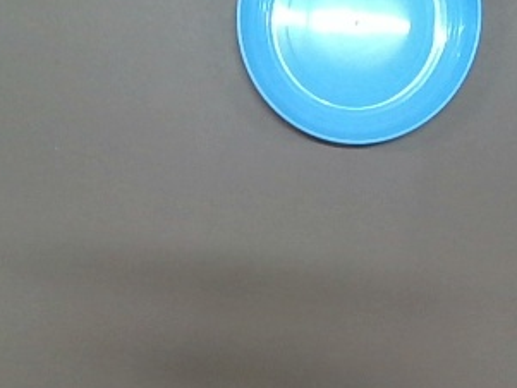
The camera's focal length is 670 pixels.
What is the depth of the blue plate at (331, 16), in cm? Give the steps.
Actual size: about 19.5 cm
Opposite edges: (237, 16), (480, 16)
Size in pixels = 480 - 237 = 243 px
Distance = focal length * actual size / size in pixels = 670 * 19.5 / 243 = 53.8 cm
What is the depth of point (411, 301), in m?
0.61
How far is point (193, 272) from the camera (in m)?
0.60
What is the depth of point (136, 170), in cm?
58.4
